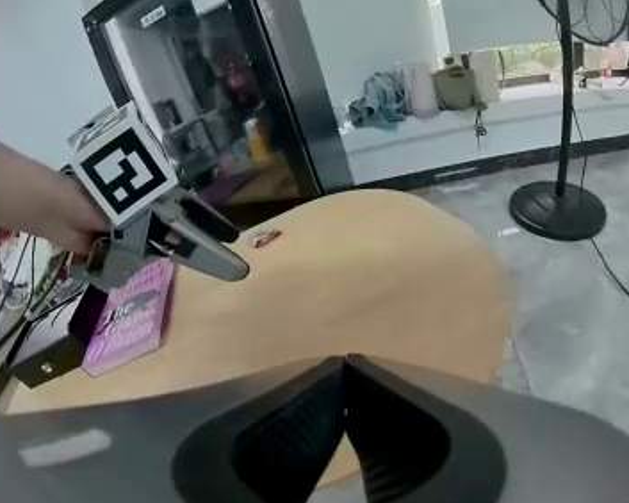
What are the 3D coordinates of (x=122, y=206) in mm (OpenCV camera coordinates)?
(-158, -34, 197)

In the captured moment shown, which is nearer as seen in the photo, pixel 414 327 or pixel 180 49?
pixel 414 327

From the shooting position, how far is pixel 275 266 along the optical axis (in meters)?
0.463

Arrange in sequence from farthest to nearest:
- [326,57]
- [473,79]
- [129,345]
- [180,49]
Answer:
[326,57]
[473,79]
[180,49]
[129,345]

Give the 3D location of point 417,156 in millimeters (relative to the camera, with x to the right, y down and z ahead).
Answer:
(511, -473, 1227)

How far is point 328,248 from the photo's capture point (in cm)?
45.0

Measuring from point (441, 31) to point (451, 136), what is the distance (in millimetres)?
557

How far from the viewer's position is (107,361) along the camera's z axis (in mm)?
383

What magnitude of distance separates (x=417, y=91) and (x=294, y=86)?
0.782 m

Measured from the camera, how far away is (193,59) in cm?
45.6

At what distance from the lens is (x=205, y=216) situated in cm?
32.8

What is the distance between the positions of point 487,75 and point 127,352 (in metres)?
1.541

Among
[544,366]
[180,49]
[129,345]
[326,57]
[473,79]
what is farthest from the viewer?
[326,57]

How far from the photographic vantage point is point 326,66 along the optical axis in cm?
121.6

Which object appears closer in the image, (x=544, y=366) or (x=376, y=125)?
(x=544, y=366)

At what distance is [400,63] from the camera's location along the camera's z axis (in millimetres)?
1141

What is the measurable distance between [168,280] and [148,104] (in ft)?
1.302

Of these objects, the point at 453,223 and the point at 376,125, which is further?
the point at 376,125

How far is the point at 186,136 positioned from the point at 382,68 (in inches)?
43.50

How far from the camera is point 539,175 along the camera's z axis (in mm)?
1058

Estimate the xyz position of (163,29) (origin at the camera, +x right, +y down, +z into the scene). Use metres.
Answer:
(-0.320, -0.434, 0.410)

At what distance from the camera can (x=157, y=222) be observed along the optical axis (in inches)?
8.93

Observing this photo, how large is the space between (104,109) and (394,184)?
177.1 cm
